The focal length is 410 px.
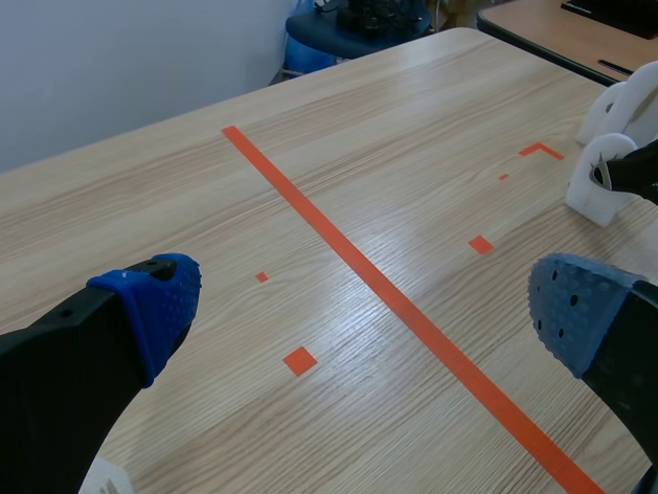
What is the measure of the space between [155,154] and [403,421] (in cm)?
40.7

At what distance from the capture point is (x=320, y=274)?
382 millimetres

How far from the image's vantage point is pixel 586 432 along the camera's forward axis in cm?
29.2

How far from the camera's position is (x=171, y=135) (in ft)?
1.709

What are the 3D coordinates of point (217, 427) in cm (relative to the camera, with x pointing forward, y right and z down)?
(29.0, -8.0, 12.9)

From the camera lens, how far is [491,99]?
60.2 cm

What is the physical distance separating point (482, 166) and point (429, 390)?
29.8 centimetres

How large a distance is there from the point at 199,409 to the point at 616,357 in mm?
282

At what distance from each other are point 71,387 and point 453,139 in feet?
1.732

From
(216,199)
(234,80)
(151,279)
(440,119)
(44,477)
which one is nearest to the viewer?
(44,477)

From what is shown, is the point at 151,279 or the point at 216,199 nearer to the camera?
the point at 151,279

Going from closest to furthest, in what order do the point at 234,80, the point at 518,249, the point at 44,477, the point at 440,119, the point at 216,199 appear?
the point at 44,477 < the point at 518,249 < the point at 216,199 < the point at 440,119 < the point at 234,80

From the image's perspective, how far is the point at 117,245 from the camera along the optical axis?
40.0cm

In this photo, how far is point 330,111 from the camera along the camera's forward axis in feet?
1.865

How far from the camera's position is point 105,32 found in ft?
3.241

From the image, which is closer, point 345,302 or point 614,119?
point 345,302

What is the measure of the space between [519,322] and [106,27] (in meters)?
1.112

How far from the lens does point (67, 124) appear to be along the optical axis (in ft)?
3.182

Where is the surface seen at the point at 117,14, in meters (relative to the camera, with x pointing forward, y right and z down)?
(1.007, -0.514, -0.567)

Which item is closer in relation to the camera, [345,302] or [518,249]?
[345,302]

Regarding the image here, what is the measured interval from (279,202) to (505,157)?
11.32 inches

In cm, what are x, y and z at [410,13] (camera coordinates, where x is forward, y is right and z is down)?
(153.4, 30.4, -87.1)

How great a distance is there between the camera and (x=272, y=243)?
40.6 centimetres
